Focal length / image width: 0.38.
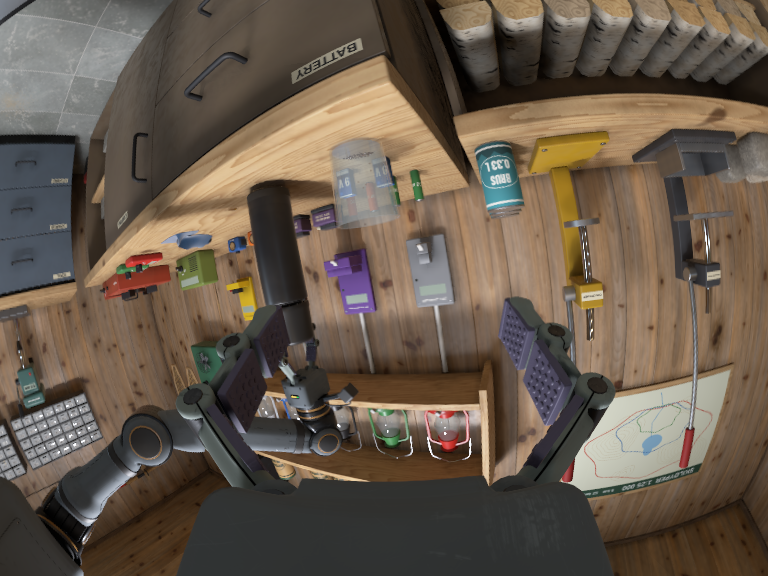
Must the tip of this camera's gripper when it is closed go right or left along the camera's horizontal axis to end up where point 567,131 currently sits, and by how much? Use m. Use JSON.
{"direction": "right", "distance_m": 0.299}

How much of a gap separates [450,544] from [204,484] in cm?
267.1

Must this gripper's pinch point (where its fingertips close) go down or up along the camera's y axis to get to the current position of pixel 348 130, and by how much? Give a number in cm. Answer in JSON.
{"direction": "up", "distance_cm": 20.7}

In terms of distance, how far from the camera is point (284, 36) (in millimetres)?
284

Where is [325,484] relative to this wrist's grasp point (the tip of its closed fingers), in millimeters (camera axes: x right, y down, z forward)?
(-16, 23, -91)

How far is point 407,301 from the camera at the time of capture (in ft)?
3.03

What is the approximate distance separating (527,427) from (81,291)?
8.330 feet

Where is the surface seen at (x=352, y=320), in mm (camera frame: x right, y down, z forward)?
(-110, 113, 1015)

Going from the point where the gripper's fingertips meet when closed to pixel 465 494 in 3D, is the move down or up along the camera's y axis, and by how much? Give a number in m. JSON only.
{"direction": "down", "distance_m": 0.023}

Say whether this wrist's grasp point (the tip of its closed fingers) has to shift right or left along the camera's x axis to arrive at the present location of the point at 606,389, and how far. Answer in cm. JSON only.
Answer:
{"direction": "right", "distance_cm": 6.6}

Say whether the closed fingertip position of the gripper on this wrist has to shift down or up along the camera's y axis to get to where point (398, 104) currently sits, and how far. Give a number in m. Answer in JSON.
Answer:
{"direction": "up", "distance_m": 0.213}

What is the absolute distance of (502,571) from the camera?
0.087ft

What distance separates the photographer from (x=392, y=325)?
958 mm

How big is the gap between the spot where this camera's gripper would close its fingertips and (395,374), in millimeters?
892

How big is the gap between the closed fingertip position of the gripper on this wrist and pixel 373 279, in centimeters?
82.0

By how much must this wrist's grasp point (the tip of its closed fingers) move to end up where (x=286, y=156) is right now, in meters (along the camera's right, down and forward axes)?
(-0.137, -0.195, 0.219)

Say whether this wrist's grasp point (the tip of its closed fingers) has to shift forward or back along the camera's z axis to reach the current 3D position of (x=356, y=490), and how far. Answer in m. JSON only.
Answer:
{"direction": "back", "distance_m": 0.092}

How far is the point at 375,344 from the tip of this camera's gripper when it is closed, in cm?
87.5

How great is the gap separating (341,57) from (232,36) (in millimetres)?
275

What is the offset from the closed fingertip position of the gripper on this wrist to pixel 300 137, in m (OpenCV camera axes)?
(-0.105, -0.196, 0.171)
